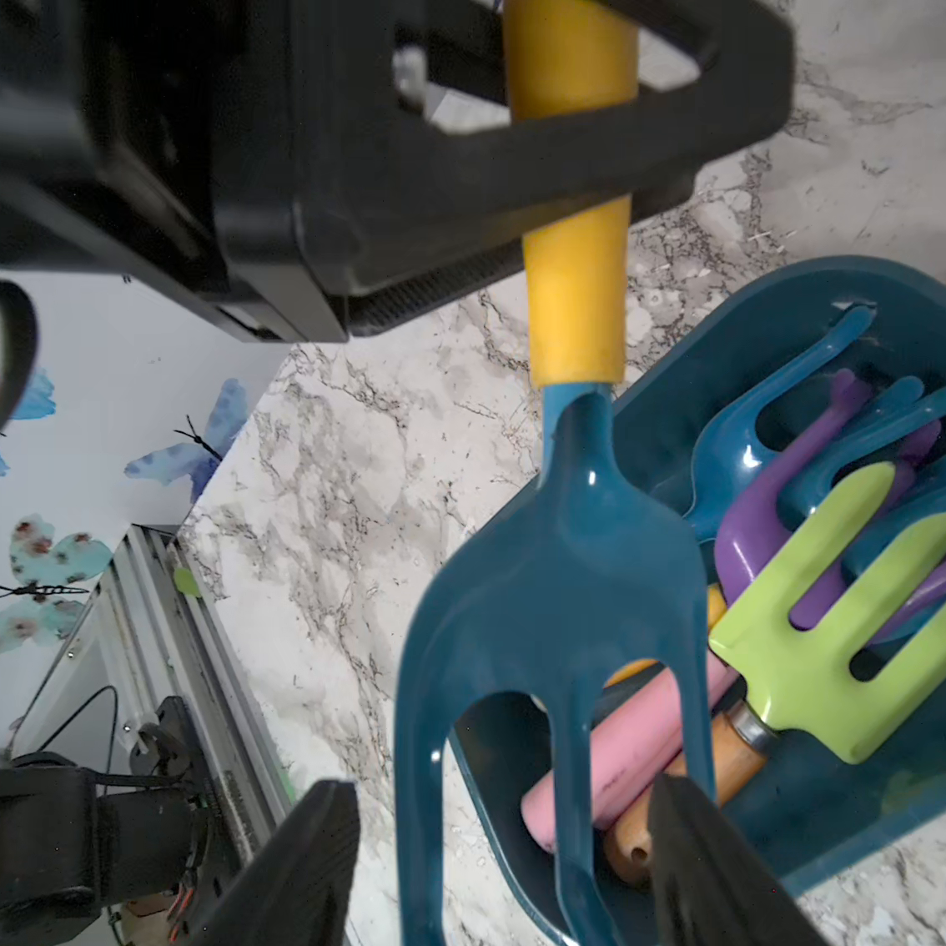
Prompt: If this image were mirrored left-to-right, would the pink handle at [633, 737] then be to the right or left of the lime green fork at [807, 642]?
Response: right

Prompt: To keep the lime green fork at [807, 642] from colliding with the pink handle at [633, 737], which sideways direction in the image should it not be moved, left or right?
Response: left

